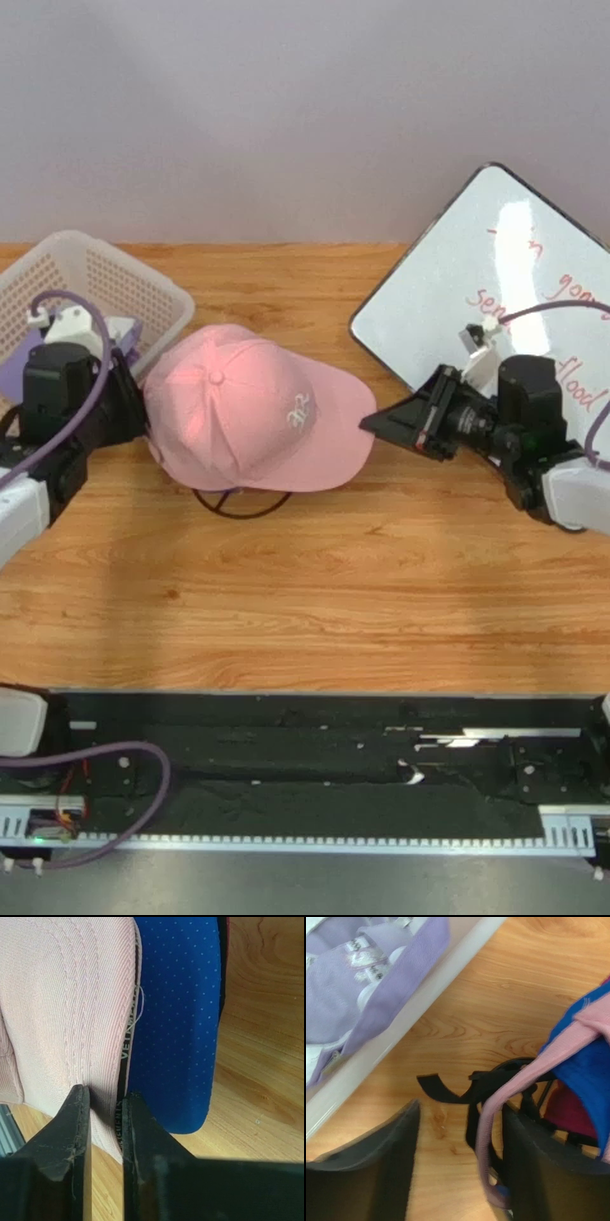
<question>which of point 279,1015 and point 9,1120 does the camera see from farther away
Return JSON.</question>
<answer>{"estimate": "point 9,1120"}</answer>
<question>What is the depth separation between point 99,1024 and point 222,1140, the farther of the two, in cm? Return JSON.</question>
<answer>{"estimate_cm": 14.1}</answer>
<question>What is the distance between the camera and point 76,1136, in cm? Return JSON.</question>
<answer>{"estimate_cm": 9.3}</answer>
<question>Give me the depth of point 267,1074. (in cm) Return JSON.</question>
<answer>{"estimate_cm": 24.3}</answer>
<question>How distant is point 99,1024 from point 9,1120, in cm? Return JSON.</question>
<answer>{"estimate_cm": 63.3}</answer>
